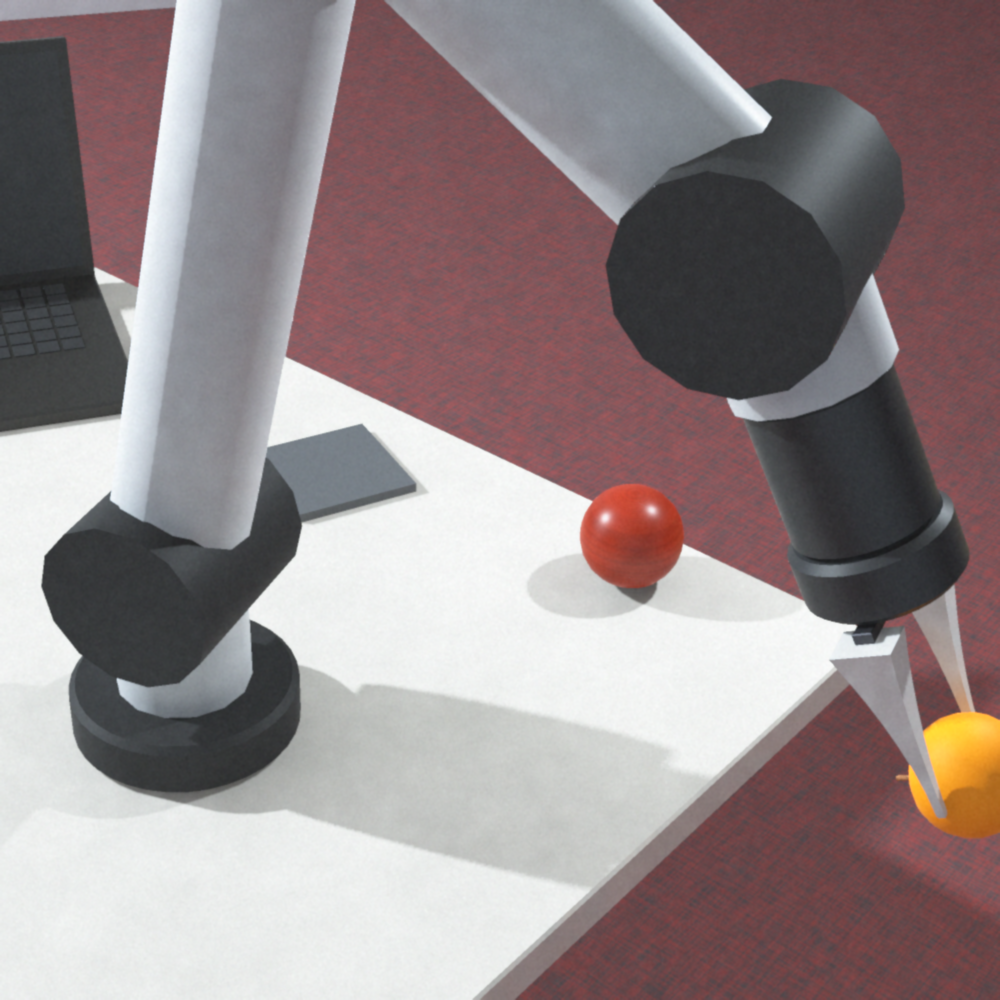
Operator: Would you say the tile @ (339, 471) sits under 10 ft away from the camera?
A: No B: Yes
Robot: B: Yes
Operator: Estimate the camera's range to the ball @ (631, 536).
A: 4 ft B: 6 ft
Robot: A: 4 ft
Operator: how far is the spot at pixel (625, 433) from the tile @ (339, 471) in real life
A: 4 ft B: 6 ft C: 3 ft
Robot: B: 6 ft
